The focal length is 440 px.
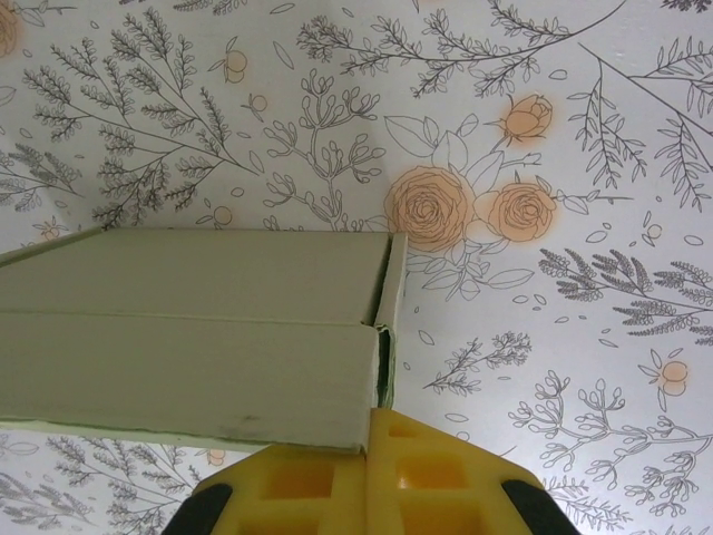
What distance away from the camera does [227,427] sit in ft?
0.25

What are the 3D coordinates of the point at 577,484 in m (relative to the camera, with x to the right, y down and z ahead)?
(0.111, 0.110, 0.219)

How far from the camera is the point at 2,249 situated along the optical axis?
0.23m

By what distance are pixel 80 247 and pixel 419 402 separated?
16.9 centimetres

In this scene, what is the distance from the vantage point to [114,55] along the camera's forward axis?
7.81 inches

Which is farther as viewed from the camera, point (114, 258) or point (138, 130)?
point (138, 130)

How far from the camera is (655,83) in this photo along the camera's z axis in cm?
17.4

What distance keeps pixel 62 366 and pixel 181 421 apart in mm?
38

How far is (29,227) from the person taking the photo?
0.737ft

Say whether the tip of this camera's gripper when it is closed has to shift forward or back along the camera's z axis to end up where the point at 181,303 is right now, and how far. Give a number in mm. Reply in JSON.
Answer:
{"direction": "forward", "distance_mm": 30}

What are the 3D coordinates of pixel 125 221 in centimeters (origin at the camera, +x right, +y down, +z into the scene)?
(-11.8, -2.3, 21.7)

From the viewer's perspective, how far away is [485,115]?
185mm

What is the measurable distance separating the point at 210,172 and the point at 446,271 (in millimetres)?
121

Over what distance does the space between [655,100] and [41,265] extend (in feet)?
0.81

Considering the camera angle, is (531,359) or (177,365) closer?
(177,365)

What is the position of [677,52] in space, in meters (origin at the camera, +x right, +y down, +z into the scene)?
(0.126, -0.085, 0.170)

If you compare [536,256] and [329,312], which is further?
[536,256]

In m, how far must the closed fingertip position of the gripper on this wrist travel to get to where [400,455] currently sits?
0.02

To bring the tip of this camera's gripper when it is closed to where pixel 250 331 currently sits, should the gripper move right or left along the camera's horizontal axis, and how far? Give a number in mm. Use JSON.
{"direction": "left", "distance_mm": 28}

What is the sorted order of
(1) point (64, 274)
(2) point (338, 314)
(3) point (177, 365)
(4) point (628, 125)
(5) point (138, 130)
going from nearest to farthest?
(3) point (177, 365)
(2) point (338, 314)
(1) point (64, 274)
(4) point (628, 125)
(5) point (138, 130)

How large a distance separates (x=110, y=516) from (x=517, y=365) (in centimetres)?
25.8

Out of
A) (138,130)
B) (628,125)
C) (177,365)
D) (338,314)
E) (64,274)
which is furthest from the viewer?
(138,130)

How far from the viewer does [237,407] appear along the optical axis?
0.268 feet

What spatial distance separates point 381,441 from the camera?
0.249 feet

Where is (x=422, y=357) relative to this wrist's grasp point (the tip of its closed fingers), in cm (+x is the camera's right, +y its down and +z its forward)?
(3.0, 0.8, 12.0)

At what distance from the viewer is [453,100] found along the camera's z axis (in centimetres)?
18.5

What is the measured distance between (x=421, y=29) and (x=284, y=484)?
6.98 inches
